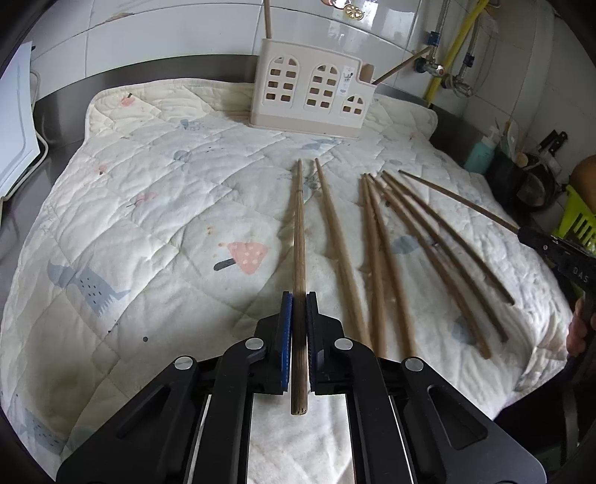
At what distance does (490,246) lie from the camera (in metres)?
0.232

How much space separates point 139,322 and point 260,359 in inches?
3.18

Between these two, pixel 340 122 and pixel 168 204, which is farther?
pixel 340 122

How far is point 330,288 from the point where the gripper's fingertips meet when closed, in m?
0.025

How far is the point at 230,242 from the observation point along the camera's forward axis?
15.4 cm

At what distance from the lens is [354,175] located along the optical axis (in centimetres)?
26.1

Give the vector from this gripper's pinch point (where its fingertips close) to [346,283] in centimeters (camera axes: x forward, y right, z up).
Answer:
(1.6, 3.0, 0.7)

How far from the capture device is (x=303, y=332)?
102 mm

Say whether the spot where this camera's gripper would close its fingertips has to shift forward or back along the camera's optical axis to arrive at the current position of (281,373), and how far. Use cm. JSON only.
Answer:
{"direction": "back", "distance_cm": 6.5}

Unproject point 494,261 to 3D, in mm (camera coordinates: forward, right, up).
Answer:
(212, 245, -26)

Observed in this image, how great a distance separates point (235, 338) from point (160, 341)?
42mm

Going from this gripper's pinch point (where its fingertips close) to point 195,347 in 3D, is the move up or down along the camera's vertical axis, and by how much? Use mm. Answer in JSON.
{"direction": "down", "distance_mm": 20}

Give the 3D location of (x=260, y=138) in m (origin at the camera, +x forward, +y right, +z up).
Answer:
(0.288, -0.055, 0.139)

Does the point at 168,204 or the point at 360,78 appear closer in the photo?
the point at 168,204

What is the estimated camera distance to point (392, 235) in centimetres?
19.7

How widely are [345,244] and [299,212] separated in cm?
4.4

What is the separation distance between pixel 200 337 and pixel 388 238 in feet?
0.527

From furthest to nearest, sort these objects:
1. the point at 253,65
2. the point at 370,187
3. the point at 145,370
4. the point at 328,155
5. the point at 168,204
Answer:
the point at 253,65 → the point at 328,155 → the point at 370,187 → the point at 168,204 → the point at 145,370

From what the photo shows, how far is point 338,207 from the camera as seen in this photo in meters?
0.208

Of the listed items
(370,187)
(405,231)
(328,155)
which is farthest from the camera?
(328,155)

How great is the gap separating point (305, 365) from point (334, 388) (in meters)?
0.029

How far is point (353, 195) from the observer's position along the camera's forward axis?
0.749ft

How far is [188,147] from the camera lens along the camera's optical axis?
239mm

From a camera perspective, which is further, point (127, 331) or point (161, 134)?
point (161, 134)

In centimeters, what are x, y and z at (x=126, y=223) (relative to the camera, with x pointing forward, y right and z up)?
(14.3, -13.8, 1.4)

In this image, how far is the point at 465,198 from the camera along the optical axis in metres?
0.309

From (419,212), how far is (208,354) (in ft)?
0.772
